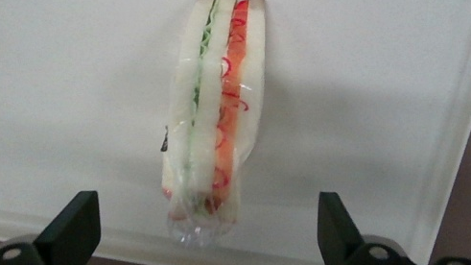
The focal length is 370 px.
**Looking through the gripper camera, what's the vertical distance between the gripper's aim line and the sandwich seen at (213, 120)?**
2.4 centimetres up

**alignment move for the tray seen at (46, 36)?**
12.4 centimetres left; 6.5 centimetres up

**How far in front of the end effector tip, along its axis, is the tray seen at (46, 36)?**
11.2 centimetres

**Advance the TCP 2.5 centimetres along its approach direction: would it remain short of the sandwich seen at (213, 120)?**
yes

